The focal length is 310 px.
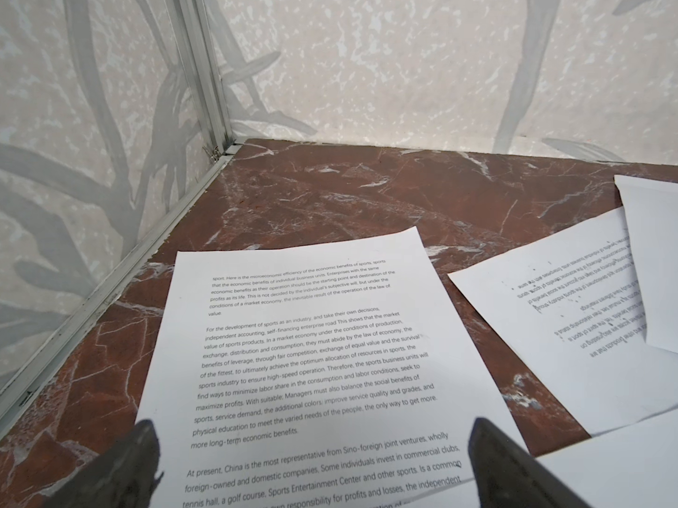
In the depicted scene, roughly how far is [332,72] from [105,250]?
1.085ft

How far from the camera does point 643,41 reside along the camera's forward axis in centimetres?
33.8

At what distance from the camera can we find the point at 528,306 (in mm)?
235

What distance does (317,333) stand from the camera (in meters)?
0.22

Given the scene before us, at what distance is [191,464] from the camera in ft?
0.53

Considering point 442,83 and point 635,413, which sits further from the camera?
point 442,83

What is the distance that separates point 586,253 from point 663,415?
0.12 m

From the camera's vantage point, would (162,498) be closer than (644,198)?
Yes

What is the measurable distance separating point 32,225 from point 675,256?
1.701ft

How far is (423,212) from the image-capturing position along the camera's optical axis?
1.028 feet

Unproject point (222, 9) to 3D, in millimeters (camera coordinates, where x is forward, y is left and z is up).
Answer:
(376, 142, 279)

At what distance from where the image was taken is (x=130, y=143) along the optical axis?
0.33 metres

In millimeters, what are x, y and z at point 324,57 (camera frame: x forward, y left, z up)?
(392, 20, 227)

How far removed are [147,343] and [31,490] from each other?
0.09m

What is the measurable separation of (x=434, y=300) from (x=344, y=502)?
135 mm

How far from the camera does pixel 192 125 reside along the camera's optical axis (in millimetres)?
427

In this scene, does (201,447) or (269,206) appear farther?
(269,206)

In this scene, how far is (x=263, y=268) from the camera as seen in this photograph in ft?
0.85

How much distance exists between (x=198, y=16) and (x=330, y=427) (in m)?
0.45

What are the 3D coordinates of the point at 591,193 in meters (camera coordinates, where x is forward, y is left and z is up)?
(0.331, -0.245, 0.055)

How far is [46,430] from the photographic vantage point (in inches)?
6.76

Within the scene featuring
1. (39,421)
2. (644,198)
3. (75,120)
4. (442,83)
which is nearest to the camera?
(39,421)

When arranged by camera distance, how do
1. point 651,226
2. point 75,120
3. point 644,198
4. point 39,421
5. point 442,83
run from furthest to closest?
point 442,83, point 644,198, point 651,226, point 75,120, point 39,421
